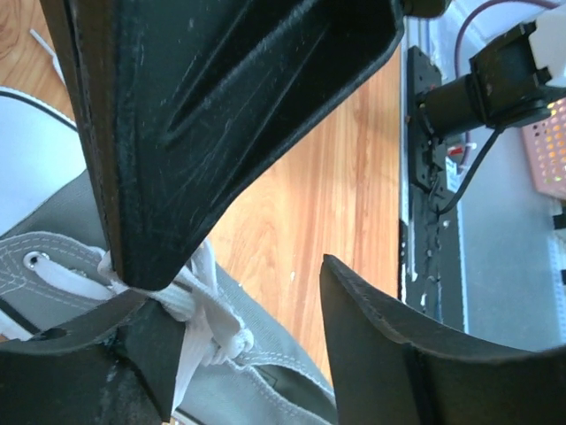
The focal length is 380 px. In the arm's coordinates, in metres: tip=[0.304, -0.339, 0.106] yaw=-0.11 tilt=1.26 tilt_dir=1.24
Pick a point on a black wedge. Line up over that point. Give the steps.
Black wedge: at (144, 266)
Where the gripper would land: (161, 284)
Error right in the image ≈ -0.058 m
Error up in the image ≈ -0.013 m (measured parallel to the ground, though from here the point appears above the landing spot)
Image right, in the arm's axes = (cos(yaw), sin(yaw)) = (cos(-0.11), sin(-0.11)) = (0.994, -0.110)
Image up, in the arm's axes = (-sin(yaw), cos(yaw)) = (0.110, 0.994)
Move = error right × image right + error up × image up = -0.058 × (0.994, -0.110) + (-0.013) × (0.110, 0.994) = (-0.059, -0.007) m
Target = tip + move = (0.304, -0.339) + (-0.059, -0.007) = (0.245, -0.346) m
Distance to move = √((-0.059)² + (-0.007)²) = 0.059 m
Lined up before the move (within 0.02 m)? 0.059 ≥ 0.02, so no
